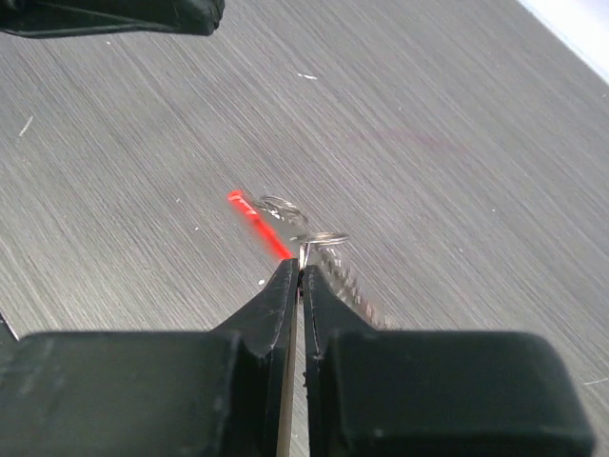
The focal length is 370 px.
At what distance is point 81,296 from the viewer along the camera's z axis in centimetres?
32.3

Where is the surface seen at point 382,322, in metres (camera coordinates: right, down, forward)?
(0.071, 0.088, 0.349)

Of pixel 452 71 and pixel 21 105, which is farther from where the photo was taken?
pixel 452 71

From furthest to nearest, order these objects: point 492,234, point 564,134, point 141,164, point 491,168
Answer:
point 564,134
point 491,168
point 492,234
point 141,164

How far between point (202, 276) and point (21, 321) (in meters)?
0.15

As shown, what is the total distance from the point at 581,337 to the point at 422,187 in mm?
218

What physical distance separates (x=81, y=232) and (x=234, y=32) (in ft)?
0.91

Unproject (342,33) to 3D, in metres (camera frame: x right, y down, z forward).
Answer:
(0.044, -0.236, 0.449)

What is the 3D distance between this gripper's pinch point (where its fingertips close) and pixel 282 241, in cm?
21.3

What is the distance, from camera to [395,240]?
1.232 feet

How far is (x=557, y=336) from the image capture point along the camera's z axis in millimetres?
366

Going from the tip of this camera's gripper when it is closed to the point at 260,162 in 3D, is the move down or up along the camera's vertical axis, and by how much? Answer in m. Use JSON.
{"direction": "up", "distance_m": 0.086}

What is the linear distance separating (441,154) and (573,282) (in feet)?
0.63

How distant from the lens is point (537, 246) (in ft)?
1.29

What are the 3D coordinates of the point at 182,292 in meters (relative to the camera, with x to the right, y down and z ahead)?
(-0.111, 0.058, 0.335)

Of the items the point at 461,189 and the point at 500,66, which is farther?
the point at 500,66

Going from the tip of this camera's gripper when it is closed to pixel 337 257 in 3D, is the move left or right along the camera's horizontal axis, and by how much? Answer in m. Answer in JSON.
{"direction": "right", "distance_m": 0.033}

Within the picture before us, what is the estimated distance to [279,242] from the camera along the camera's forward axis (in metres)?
0.36

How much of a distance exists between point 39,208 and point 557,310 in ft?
1.68

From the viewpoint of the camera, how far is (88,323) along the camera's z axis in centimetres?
31.7

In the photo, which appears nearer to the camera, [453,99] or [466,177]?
[466,177]

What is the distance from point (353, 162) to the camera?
0.40 metres

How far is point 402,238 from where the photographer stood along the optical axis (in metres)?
0.38

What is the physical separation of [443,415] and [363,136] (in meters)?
0.40

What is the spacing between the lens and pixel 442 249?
0.38m

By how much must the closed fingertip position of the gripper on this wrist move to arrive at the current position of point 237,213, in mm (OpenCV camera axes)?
(-64, -32, 214)

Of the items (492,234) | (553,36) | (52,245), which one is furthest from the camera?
(553,36)
